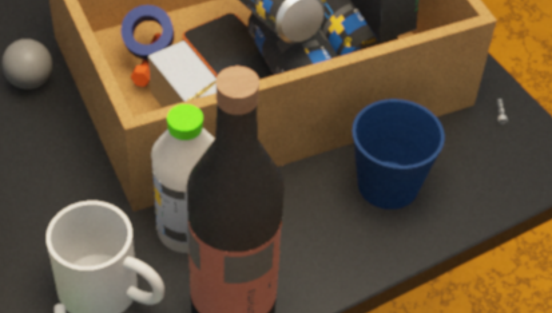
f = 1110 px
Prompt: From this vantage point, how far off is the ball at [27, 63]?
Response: 44.6 inches.

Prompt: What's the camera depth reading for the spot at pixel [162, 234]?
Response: 40.9 inches.

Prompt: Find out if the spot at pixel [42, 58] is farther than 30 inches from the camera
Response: Yes.

